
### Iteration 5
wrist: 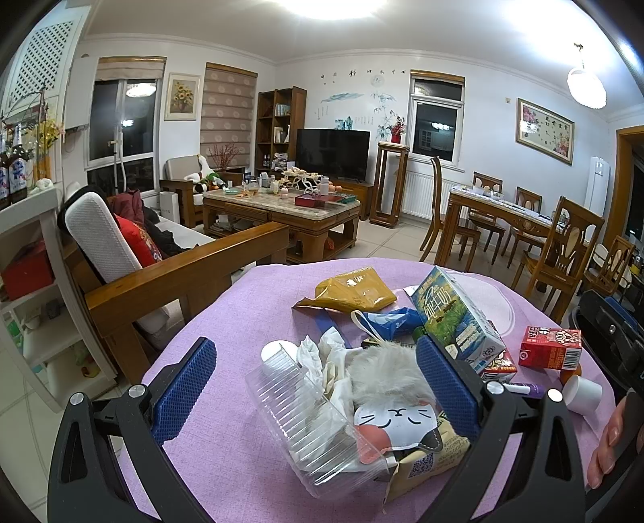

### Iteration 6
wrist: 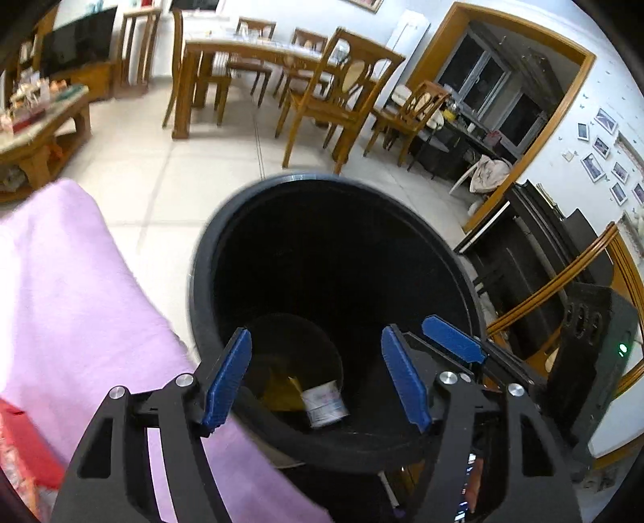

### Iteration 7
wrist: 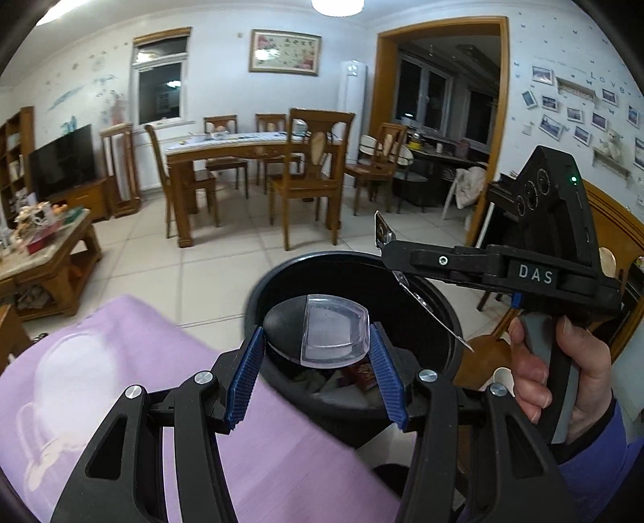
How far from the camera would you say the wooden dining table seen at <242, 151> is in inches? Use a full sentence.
Seen from the camera, the wooden dining table seen at <242, 151> lies at a depth of 61.3 inches.
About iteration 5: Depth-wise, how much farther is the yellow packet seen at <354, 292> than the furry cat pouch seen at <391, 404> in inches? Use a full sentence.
Seen from the camera, the yellow packet seen at <354, 292> lies further off than the furry cat pouch seen at <391, 404> by about 5.4 inches.
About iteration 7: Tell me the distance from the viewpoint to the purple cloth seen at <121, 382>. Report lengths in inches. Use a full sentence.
The distance from the camera to the purple cloth seen at <121, 382> is 6.8 inches.
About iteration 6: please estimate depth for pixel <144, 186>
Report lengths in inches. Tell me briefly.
In camera coordinates, pixel <144, 186> has a depth of 43.1 inches.
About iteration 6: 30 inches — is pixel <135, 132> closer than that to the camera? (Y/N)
N
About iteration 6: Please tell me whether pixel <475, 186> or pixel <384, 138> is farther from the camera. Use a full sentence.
As for pixel <475, 186> and pixel <384, 138>, the farther away is pixel <384, 138>.
